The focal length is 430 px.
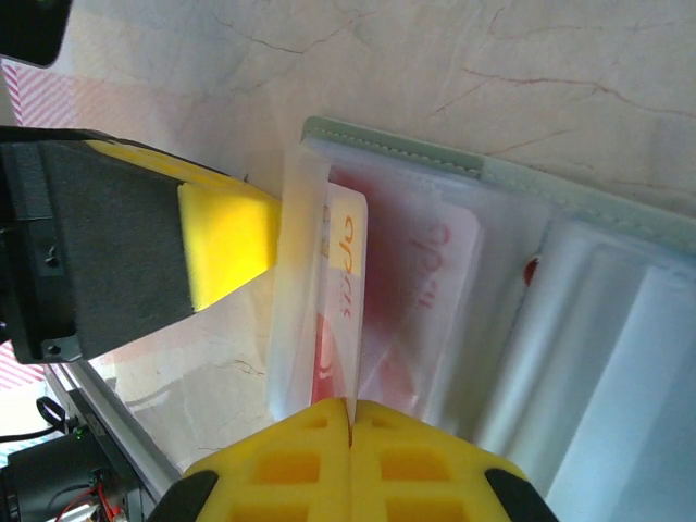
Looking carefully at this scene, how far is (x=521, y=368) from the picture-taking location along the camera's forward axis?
89mm

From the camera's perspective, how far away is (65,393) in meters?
0.482

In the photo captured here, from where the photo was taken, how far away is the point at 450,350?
0.101 meters

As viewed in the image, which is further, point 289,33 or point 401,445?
point 289,33

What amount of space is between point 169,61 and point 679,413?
0.220 m

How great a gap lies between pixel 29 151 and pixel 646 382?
144 millimetres

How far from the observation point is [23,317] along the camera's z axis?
0.117 meters

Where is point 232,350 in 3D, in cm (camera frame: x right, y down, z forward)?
(-4.8, 3.8, 18.5)

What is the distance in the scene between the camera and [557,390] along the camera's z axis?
0.277 feet

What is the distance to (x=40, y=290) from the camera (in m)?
0.119

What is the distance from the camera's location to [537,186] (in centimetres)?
8.3

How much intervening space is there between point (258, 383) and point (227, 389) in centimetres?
2.9

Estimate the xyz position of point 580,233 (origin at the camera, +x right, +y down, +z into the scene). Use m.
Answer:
(0.044, -0.005, 0.078)

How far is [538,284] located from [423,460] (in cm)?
4.1

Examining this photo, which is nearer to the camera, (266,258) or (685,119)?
(685,119)

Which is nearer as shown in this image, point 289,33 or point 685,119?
point 685,119

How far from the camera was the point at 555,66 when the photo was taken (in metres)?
0.078
